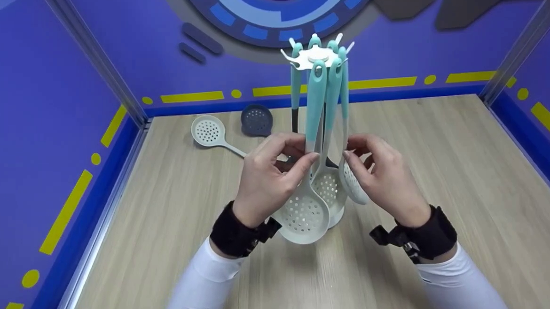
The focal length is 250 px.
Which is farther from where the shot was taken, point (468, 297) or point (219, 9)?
point (219, 9)

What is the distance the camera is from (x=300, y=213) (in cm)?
45.4

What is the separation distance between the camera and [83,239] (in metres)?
0.669

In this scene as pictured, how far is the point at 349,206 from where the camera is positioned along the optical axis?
2.030 ft

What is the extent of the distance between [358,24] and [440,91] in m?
0.396

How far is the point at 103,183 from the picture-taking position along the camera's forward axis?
2.416ft

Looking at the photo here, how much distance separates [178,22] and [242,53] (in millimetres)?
182

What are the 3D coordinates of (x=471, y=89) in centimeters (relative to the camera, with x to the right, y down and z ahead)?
(65.5, -21.6, 83.0)

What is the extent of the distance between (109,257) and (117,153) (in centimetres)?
34.1

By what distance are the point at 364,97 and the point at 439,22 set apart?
0.904ft

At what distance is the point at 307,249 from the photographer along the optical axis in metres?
0.565

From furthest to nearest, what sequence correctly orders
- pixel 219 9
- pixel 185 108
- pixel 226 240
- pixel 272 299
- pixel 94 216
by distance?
pixel 185 108
pixel 94 216
pixel 219 9
pixel 272 299
pixel 226 240

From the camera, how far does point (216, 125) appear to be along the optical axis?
0.805m

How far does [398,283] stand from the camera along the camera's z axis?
50.6cm

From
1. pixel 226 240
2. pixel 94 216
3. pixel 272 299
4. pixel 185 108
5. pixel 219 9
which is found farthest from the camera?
pixel 185 108

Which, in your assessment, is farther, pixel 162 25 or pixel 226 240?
pixel 162 25

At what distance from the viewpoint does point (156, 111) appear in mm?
900

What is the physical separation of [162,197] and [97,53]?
446mm

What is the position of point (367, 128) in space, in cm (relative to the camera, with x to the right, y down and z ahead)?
(28.6, -8.0, 77.3)

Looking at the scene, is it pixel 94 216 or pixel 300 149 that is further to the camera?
pixel 94 216

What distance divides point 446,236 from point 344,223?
25.4 cm

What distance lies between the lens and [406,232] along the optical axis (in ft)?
1.233

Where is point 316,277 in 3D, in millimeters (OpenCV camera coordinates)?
(88, 264, 529)
